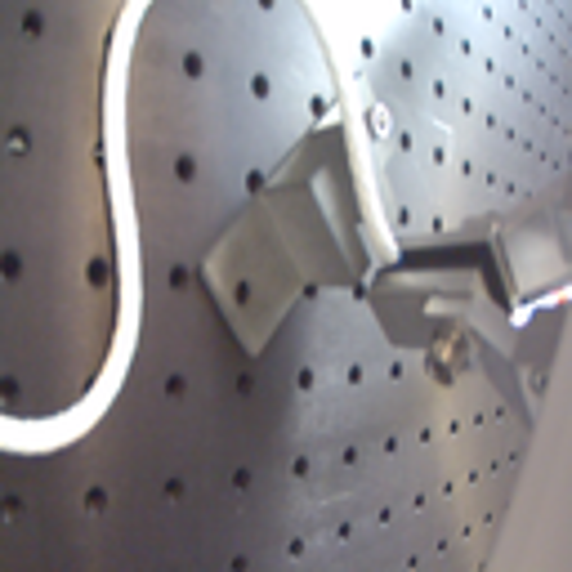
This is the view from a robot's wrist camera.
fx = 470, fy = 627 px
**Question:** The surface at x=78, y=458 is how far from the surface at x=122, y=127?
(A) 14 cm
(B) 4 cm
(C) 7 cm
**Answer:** (C)

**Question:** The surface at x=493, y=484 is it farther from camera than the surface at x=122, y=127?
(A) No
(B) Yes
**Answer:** (B)

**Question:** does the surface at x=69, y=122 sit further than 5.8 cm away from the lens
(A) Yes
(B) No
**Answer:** (A)

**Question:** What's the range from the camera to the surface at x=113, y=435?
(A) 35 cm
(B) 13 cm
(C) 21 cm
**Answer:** (B)

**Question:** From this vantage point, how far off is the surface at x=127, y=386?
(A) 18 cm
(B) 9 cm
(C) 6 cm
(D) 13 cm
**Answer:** (D)

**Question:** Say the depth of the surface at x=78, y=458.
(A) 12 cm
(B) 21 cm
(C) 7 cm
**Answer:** (A)

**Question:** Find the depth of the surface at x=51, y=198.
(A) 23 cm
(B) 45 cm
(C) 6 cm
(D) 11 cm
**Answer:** (D)

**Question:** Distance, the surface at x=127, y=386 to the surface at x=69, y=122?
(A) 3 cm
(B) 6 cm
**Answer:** (B)

